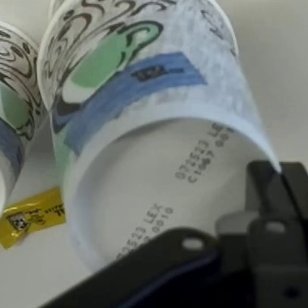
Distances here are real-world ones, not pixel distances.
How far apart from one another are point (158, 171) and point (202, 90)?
0.028m

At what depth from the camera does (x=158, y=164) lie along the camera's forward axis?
0.171m

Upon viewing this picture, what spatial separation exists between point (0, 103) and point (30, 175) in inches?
4.50

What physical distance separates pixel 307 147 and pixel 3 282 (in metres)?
0.234

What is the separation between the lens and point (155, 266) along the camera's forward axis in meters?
0.114

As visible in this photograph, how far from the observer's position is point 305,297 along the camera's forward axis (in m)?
0.097

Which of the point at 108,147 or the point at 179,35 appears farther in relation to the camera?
the point at 179,35

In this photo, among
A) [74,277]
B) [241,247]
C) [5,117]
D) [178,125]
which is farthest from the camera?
[74,277]

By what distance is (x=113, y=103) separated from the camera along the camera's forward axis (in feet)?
0.583

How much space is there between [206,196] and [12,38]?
19.8 centimetres

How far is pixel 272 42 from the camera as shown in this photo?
1.189 ft

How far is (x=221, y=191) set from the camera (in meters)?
0.175

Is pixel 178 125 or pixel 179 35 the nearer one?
pixel 178 125

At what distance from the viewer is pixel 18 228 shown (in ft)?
1.320

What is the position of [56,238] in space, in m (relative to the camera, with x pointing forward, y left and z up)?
(0.417, 0.067, -0.058)

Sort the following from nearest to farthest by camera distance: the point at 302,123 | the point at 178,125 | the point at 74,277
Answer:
the point at 178,125
the point at 302,123
the point at 74,277

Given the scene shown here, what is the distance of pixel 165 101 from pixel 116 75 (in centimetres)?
2.8

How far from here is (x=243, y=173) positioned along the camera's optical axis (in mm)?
172

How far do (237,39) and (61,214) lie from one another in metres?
0.162

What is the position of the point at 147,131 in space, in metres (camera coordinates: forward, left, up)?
(0.167, 0.002, 0.006)

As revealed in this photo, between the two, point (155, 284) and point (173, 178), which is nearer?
point (155, 284)

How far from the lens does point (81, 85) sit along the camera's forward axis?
0.200 m

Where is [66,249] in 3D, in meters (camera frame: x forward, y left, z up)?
(0.423, 0.061, -0.067)
